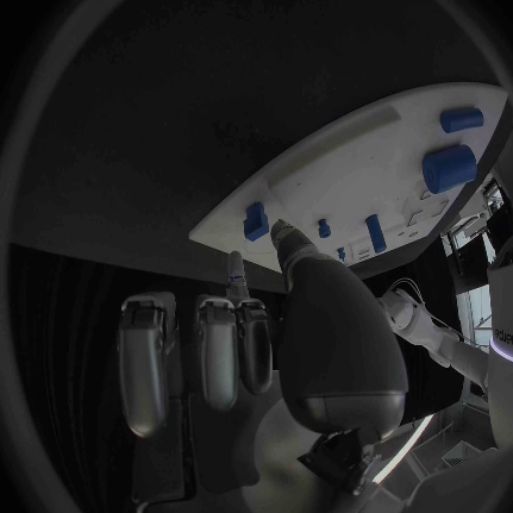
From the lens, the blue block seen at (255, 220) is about 6 in away.
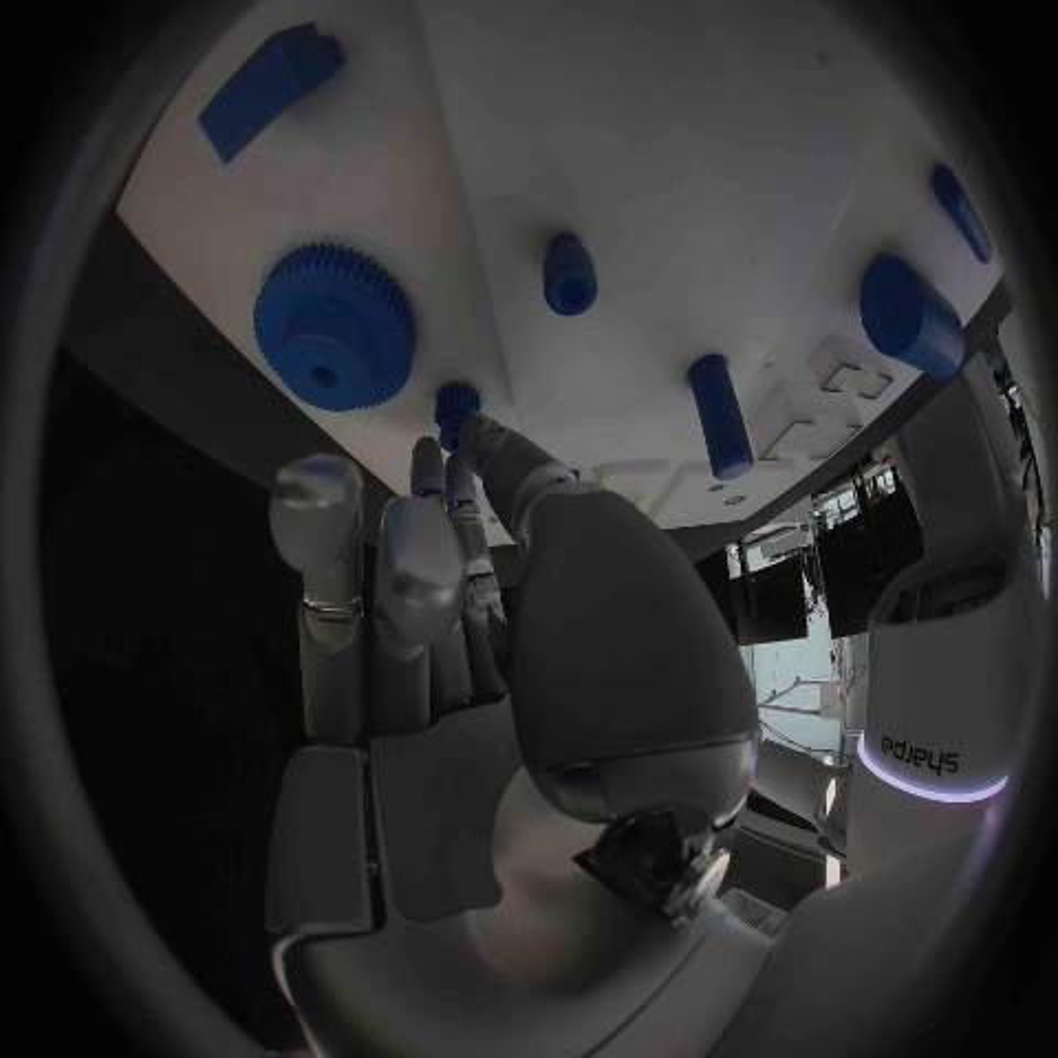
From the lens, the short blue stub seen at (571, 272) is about 2 in away.
